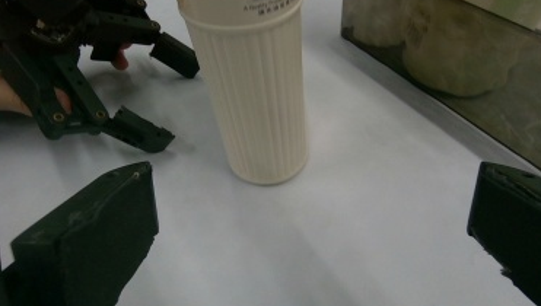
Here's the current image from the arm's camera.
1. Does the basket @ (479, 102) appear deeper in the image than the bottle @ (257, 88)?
Yes
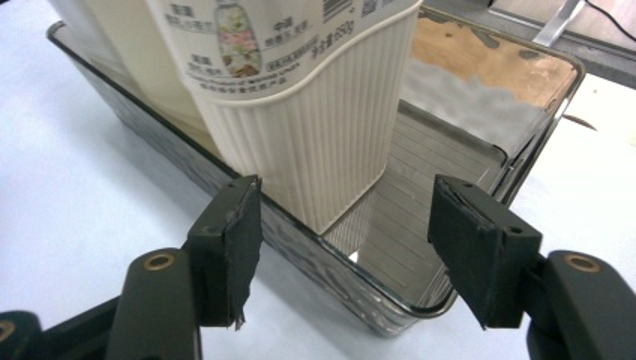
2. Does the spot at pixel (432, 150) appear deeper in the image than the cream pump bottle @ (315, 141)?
Yes
